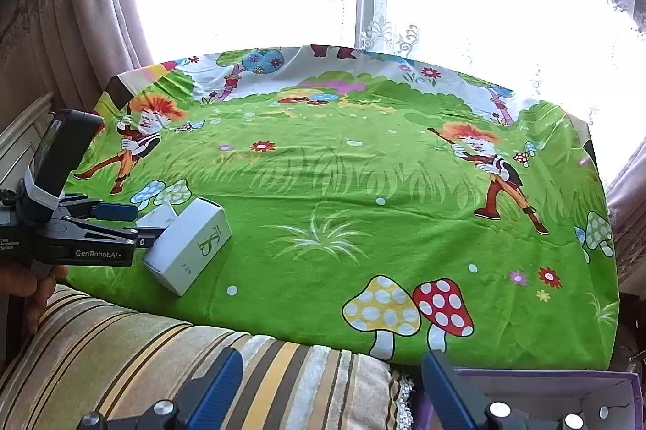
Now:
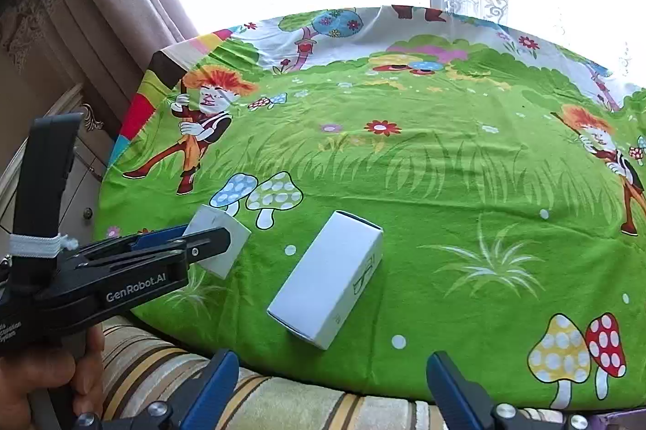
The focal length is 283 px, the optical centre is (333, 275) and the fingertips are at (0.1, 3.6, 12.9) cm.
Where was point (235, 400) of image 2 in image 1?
[103, 325]
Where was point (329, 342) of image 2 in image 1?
[184, 290]
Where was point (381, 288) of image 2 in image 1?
[227, 253]
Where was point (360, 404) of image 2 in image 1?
[187, 329]
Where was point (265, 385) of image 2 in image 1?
[129, 316]
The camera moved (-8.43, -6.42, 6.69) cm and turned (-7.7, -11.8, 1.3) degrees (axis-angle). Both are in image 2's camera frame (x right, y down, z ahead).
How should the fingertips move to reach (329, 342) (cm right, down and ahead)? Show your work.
In image 1: (184, 290)
Lens distortion: large, but it mostly cancels out here
Without the rotation = (184, 290) rotated by (7.7, 11.8, -1.3) degrees = (252, 255)
Parallax in y = 255 - 342 = -87 px
Pixels from centre = 255 - 275 = -20 px
Depth = (focal length · move down - pixels from centre · move ahead) / parallax = (283 · (-6.42) - (-20) · 6.69) / (-87) = (-1816.86 - (-133.8)) / (-87) = -1683.06 / (-87) = 19.3 cm
Right of the camera = (x - centre x) · depth / focal length = (329 - 333) · 19.3 / 283 = -0.3 cm
Down from the camera = (y - centre y) · depth / focal length = (342 - 275) · 19.3 / 283 = 4.6 cm
Offset = (right, down, depth) - fingertips = (-0.3, 4.6, 19.3) - (0.1, 3.6, 12.9) = (-0.4, 1.0, 6.4) cm
Between the fingers? no
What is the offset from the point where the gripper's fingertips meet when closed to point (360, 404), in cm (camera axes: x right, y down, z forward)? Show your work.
In image 1: (187, 329)
Lens distortion: large, but it mostly cancels out here
Without the rotation = (187, 329) rotated by (7.7, 11.8, -1.3) degrees = (257, 290)
Parallax in y = 290 - 404 = -114 px
Pixels from centre = 290 - 275 = 15 px
Depth = (focal length · move down - pixels from centre · move ahead) / parallax = (283 · (-6.42) - 15 · 6.69) / (-114) = (-1816.86 - 100.35) / (-114) = -1917.21 / (-114) = 16.8 cm
Right of the camera ≈ 1.7 cm
Down from the camera ≈ 8.4 cm
Offset = (right, down, depth) - fingertips = (1.7, 8.4, 16.8) - (0.1, 3.6, 12.9) = (1.6, 4.8, 3.9) cm
Between the fingers? no
